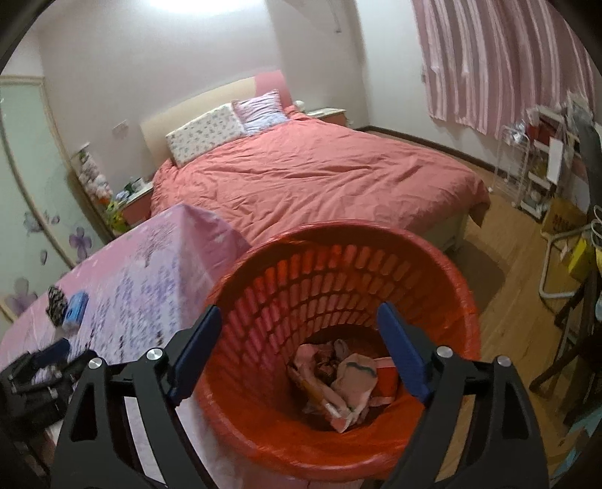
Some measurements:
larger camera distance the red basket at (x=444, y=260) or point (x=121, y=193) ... Point (x=121, y=193).
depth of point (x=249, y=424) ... 15.7 cm.
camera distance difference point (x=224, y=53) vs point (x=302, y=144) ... 21.7 cm.
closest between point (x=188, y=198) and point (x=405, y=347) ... Point (x=405, y=347).
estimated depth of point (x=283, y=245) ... 29.4 cm.
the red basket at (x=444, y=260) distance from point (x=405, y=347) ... 16.0 cm.
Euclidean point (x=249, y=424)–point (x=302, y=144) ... 142.8 cm.
